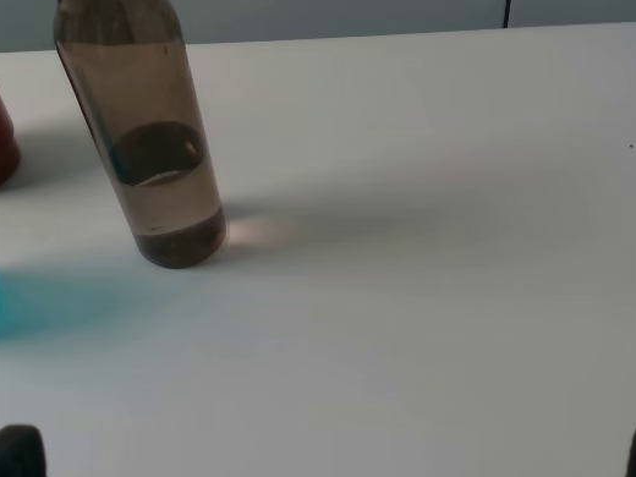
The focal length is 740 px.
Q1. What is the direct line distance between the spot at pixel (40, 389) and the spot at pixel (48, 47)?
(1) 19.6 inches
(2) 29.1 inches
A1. (1) 19.6 inches

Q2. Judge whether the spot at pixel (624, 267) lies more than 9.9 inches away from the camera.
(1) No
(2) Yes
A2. (2) Yes

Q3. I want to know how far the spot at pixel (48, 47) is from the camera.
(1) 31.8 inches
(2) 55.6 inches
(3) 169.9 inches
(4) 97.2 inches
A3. (1) 31.8 inches

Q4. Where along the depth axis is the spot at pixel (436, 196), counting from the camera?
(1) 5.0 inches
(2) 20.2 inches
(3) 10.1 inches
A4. (2) 20.2 inches

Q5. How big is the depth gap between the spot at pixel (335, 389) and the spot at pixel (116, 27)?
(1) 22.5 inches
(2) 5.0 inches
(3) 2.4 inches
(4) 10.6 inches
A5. (3) 2.4 inches

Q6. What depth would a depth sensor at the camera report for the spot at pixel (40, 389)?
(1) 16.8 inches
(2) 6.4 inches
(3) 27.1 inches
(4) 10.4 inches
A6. (1) 16.8 inches

